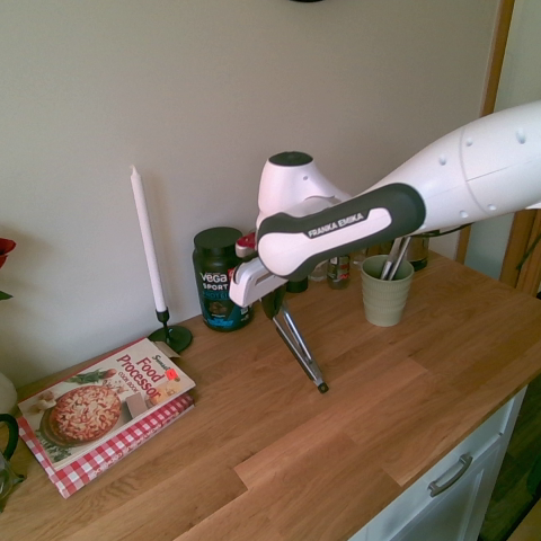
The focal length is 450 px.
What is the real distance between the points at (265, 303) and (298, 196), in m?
0.269
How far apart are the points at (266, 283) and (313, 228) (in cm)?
24.9
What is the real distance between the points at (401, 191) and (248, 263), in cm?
32.3
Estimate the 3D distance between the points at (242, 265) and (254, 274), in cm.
2.4
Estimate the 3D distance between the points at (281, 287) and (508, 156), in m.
0.501
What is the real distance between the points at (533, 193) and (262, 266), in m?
0.434
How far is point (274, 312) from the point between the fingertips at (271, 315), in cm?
2.2
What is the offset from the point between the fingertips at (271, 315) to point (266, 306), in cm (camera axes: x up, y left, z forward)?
2.0, 0.7, -2.6
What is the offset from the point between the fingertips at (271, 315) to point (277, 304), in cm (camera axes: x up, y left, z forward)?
2.2, -1.5, -2.6
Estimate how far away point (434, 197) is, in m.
0.497
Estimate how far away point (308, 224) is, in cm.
57.6
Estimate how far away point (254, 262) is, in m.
0.758
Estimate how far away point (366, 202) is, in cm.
52.1
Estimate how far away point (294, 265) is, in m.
0.609
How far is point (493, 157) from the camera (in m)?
0.451
